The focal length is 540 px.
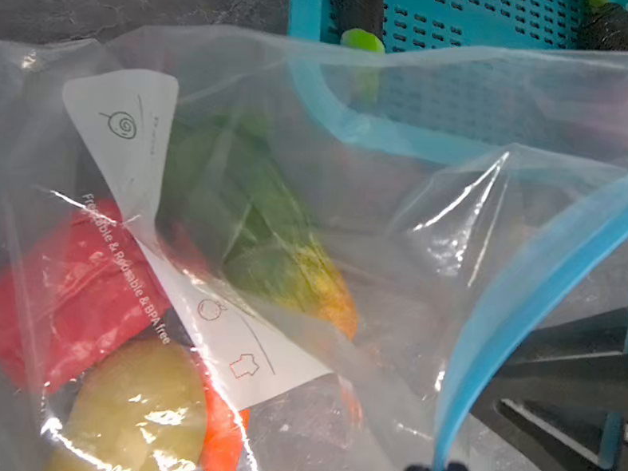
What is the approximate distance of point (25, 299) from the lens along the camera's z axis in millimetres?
269

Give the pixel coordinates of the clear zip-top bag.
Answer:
(318, 195)

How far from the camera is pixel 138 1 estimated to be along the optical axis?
1.009 ft

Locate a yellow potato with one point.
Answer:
(116, 458)

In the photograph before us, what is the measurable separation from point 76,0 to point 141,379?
0.182 meters

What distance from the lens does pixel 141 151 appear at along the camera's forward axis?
26.1 centimetres

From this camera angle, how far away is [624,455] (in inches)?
6.46

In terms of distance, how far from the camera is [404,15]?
35.9 cm

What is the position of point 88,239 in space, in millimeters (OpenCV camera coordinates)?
(-93, 0, 260)

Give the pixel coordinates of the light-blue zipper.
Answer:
[558,259]

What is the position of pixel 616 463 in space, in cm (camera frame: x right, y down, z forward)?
(10.3, 7.3, 17.1)

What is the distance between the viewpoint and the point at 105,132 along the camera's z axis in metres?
0.261

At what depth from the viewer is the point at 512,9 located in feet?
1.281

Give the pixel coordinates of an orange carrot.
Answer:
(222, 441)

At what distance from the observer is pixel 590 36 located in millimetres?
378
